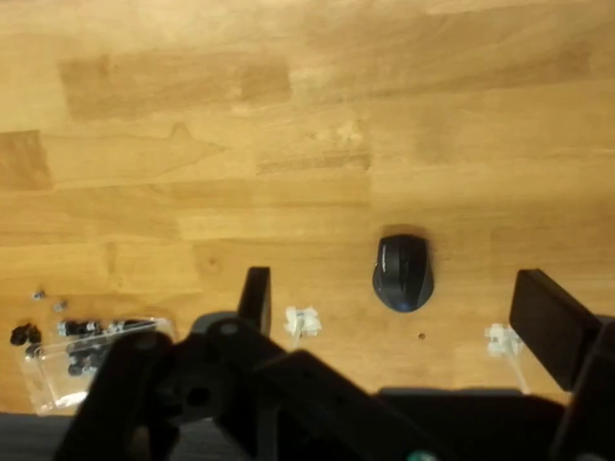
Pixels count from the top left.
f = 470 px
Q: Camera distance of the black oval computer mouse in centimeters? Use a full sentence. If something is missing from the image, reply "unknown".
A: Along the camera's viewing axis, the black oval computer mouse is 53.8 cm out.
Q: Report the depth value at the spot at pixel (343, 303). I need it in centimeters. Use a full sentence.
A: The estimated depth of the spot at pixel (343, 303) from the camera is 60.1 cm.
